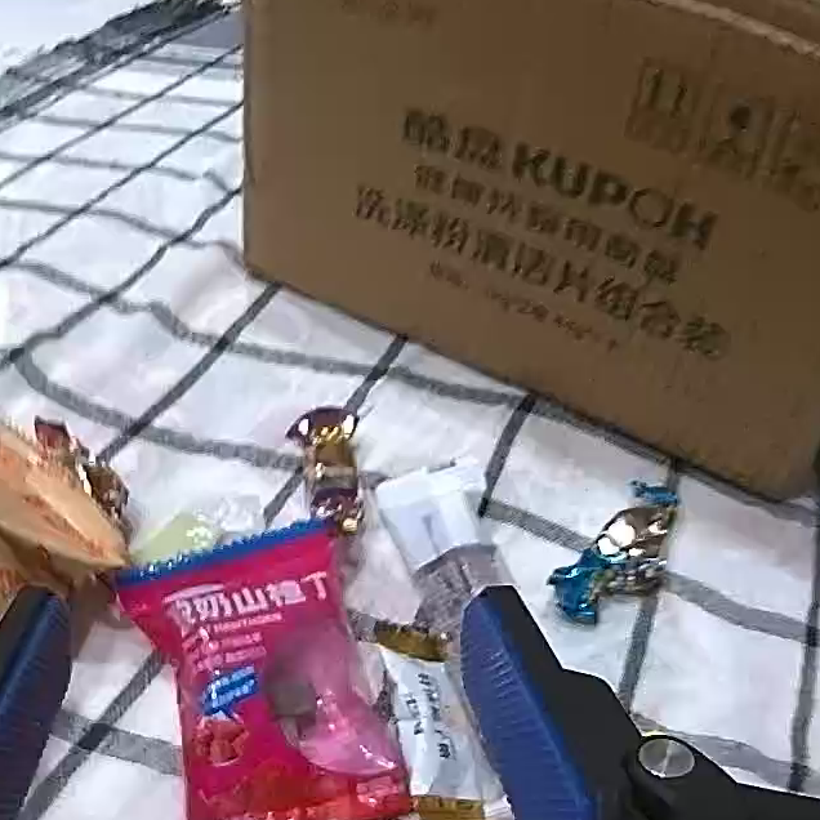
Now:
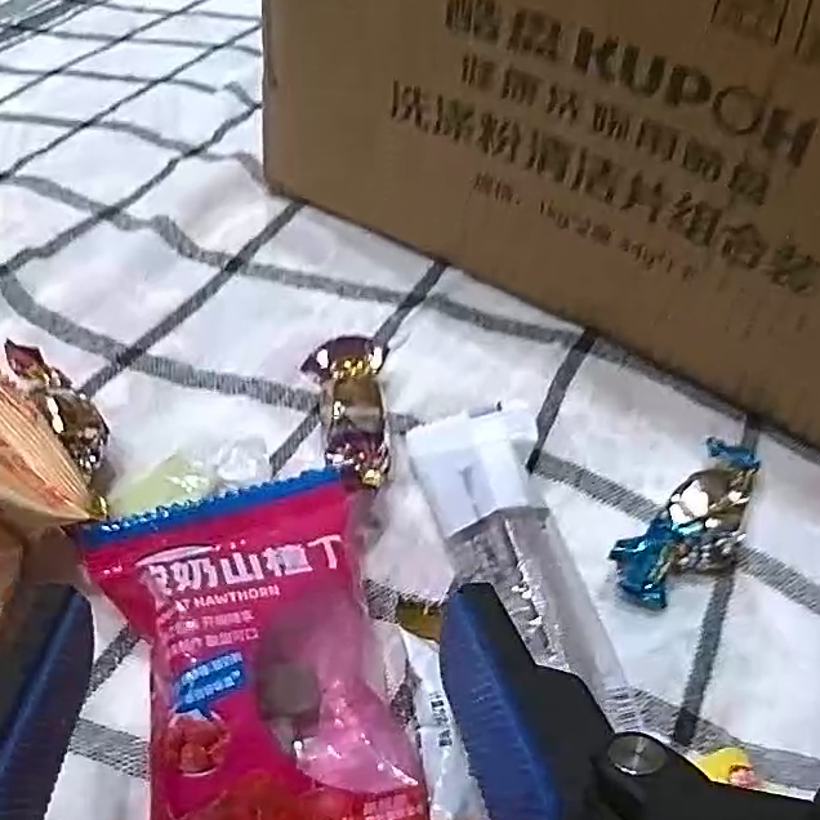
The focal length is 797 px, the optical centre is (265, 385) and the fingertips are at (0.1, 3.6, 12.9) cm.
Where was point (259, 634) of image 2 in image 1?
[267, 652]
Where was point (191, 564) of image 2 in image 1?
[209, 598]
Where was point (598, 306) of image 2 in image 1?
[539, 371]
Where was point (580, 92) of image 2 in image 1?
[518, 195]
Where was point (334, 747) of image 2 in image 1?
[330, 742]
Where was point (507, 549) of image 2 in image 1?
[462, 580]
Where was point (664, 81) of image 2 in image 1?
[588, 185]
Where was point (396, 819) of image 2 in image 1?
[383, 795]
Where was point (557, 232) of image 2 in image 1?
[501, 311]
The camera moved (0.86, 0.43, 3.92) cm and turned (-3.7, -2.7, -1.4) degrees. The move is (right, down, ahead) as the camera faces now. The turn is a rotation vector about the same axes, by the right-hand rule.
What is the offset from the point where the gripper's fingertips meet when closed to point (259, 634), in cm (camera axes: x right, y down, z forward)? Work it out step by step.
Same point in image 1: (267, 652)
Lens distortion: small
Without the rotation = (267, 652) rotated by (3.7, 2.7, 1.4) degrees = (298, 597)
Parallax in x = 298 - 259 = 39 px
Pixels from centre = 298 - 265 = 33 px
Depth = (focal length × move right - pixels from centre × move ahead) / parallax = (797 × 0.86 - 33 × 3.92) / 39 = (685.42 - 129.36) / 39 = 556.06 / 39 = 14.3 cm
Right of the camera = (x - centre x) × depth / focal length = (259 - 265) × 14.3 / 797 = -0.1 cm
Down from the camera = (y - centre y) × depth / focal length = (634 - 385) × 14.3 / 797 = 4.5 cm
Offset = (right, down, depth) - fingertips = (-0.1, 4.5, 14.3) - (0.1, 3.6, 12.9) = (-0.2, 0.9, 1.4) cm
Between the fingers? maybe
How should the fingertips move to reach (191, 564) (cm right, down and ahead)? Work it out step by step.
Same point in image 1: (209, 598)
Lens distortion: small
Without the rotation = (209, 598) rotated by (3.7, 2.7, 1.4) degrees = (243, 542)
Parallax in x = 243 - 191 = 52 px
Pixels from centre = 243 - 265 = -22 px
Depth = (focal length × move right - pixels from centre × move ahead) / parallax = (797 × 0.86 - (-22) × 3.92) / 52 = (685.42 - (-86.24)) / 52 = 771.66 / 52 = 14.8 cm
Right of the camera = (x - centre x) × depth / focal length = (191 - 265) × 14.8 / 797 = -1.4 cm
Down from the camera = (y - centre y) × depth / focal length = (564 - 385) × 14.8 / 797 = 3.3 cm
Offset = (right, down, depth) - fingertips = (-1.4, 3.3, 14.8) - (0.1, 3.6, 12.9) = (-1.5, -0.3, 1.9) cm
Between the fingers? no
